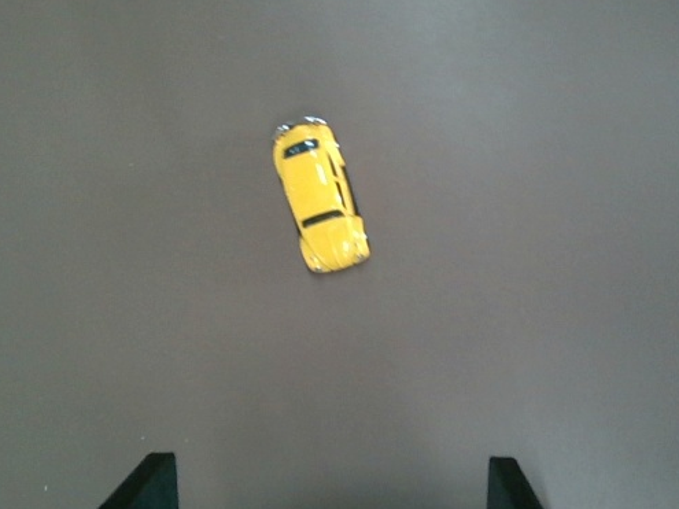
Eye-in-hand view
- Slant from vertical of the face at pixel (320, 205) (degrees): 85
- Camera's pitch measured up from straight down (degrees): 7
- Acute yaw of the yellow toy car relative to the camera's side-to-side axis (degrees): 73
